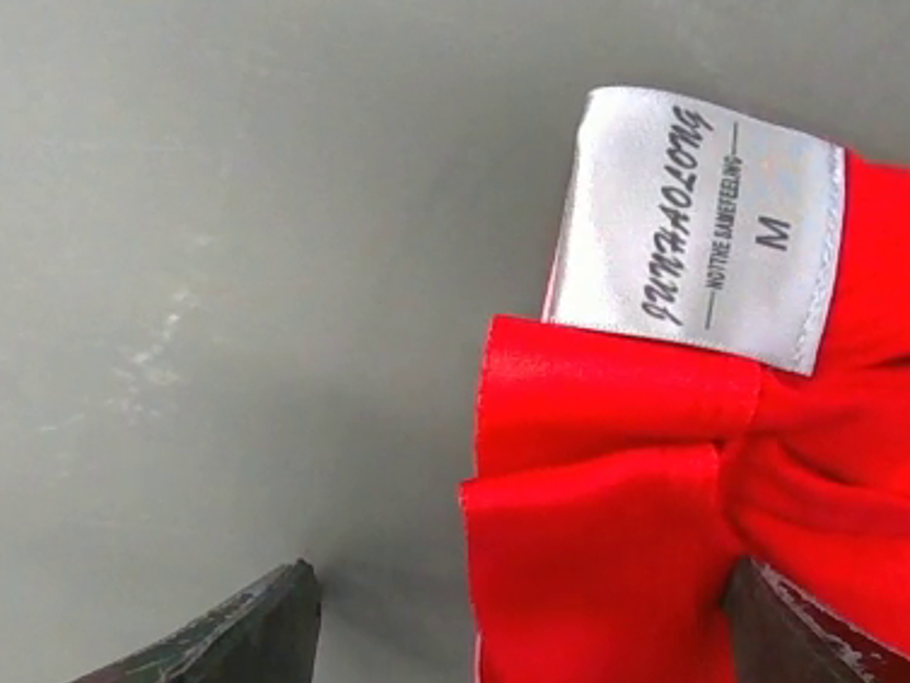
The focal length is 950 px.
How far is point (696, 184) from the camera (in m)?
0.122
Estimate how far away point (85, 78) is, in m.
0.123
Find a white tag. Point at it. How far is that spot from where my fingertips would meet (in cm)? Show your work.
Where the fingertips would meet: pixel (521, 585), depth ≈ 14.9 cm
White tag: pixel (698, 242), depth ≈ 12.2 cm
Ahead = object depth − fingertip depth = 12.2 − 14.9 = -2.7 cm
Right of the fingertips ≈ 2.4 cm
Down from the fingertips ≈ -4.8 cm
Total distance = √(ahead² + right² + down²) = √((-2.7)² + 2.4² + (-4.8)²) = 6.0 cm
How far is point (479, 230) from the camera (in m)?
0.135
